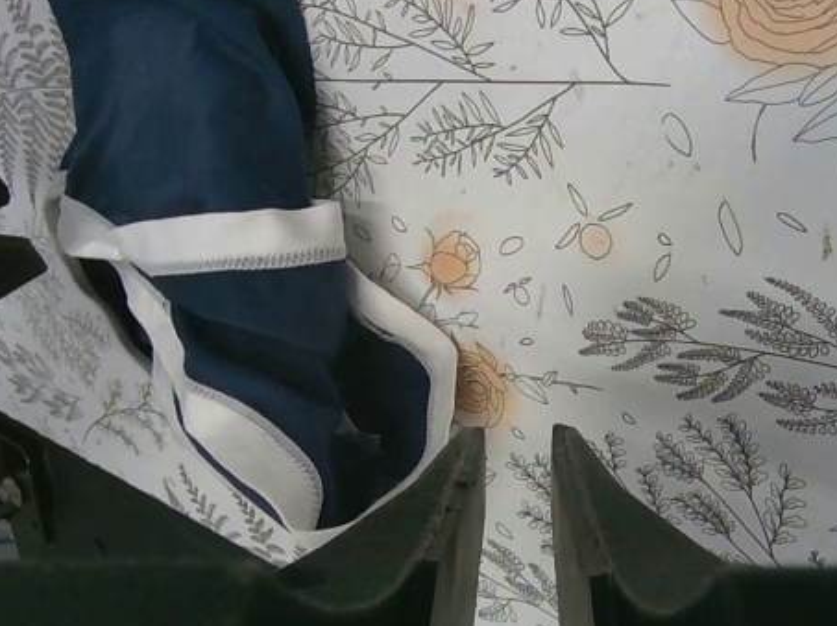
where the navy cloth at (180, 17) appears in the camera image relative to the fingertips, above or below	above
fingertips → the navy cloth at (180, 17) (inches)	6.1
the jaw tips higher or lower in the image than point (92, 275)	lower
